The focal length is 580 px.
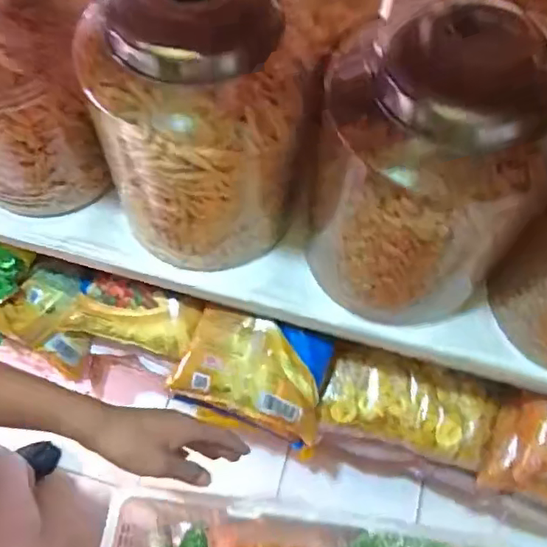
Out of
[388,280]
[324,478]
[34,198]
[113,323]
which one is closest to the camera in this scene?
[388,280]

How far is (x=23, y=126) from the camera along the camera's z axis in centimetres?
70.0

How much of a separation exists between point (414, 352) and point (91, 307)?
497 mm

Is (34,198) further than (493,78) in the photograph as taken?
Yes

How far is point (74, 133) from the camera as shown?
2.429ft

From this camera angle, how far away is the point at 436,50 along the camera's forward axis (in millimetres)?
562

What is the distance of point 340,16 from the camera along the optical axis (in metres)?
0.881

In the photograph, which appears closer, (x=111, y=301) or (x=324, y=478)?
(x=111, y=301)

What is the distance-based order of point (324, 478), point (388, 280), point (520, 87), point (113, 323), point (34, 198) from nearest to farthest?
point (520, 87) < point (388, 280) < point (34, 198) < point (113, 323) < point (324, 478)

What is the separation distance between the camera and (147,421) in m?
0.492

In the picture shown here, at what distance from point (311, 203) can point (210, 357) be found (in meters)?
0.270

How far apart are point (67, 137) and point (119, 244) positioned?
165 millimetres

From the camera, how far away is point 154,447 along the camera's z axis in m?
0.495

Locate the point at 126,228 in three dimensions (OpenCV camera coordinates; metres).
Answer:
(-0.216, -0.066, 0.836)

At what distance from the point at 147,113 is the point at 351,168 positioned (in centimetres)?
22.6

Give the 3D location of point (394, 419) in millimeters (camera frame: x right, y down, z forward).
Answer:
(189, 231, 926)

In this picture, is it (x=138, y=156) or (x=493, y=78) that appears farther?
(x=138, y=156)

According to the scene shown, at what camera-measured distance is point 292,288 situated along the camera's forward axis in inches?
32.77

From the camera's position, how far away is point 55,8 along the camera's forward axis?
2.356ft

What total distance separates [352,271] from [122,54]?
1.192 feet

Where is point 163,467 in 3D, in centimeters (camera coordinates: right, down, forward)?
(-9.7, 17.1, 50.4)

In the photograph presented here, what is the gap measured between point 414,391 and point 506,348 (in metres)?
0.182

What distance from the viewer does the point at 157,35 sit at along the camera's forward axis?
1.862 ft
